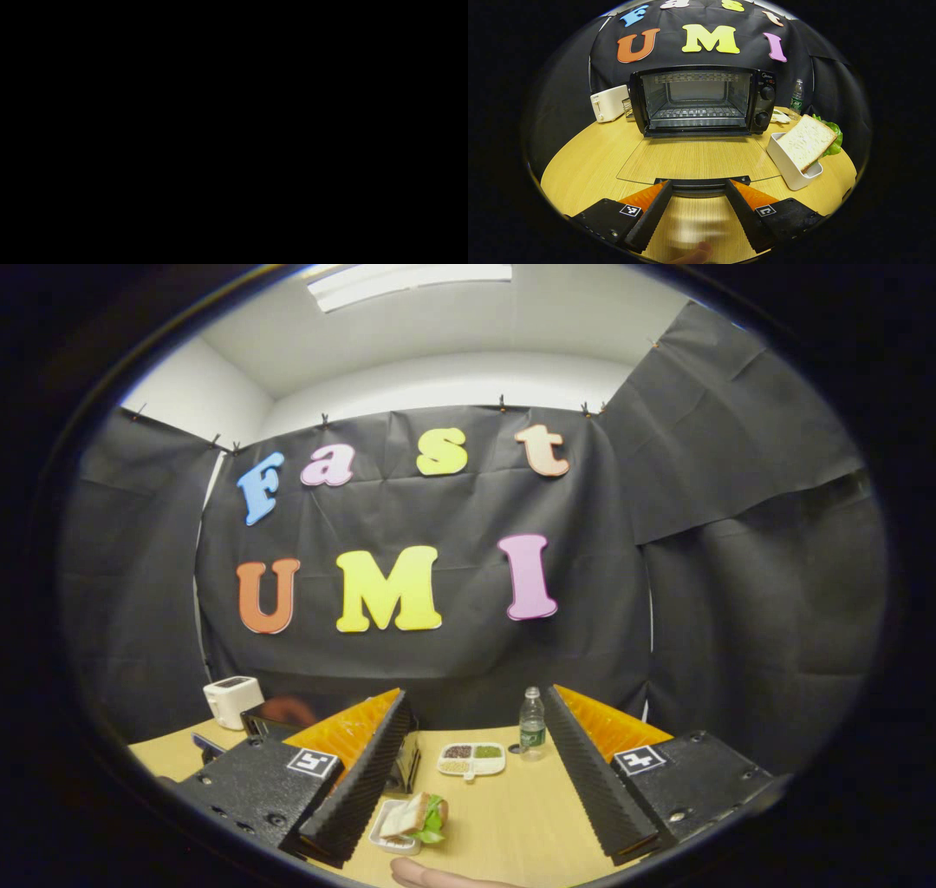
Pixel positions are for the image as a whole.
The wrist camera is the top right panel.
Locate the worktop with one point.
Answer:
[588,157]

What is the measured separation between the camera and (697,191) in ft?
0.493

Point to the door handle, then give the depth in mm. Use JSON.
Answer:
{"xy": [702, 182], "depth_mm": 153}

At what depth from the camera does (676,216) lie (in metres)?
0.126

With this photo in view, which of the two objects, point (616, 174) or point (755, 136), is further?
point (755, 136)

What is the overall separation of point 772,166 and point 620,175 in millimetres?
318

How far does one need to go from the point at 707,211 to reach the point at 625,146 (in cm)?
27.1

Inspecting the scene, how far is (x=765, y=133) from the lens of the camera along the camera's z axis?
0.327 metres

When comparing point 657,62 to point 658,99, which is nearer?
point 658,99

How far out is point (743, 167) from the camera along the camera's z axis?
0.213 m

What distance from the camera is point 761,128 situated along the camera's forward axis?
0.286 metres

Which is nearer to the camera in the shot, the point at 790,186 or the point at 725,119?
the point at 790,186

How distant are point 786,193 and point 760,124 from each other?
0.197 m

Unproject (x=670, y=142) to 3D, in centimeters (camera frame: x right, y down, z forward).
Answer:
(-7.7, 2.2, 29.6)

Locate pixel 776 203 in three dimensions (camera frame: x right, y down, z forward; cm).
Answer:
(6.5, 6.7, 6.7)

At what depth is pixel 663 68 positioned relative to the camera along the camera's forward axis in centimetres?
20.2

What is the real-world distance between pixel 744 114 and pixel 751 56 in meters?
0.565

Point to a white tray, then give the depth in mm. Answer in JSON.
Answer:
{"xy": [786, 161], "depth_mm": 174}

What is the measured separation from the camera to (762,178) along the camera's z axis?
0.183 metres

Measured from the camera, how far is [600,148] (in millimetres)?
257
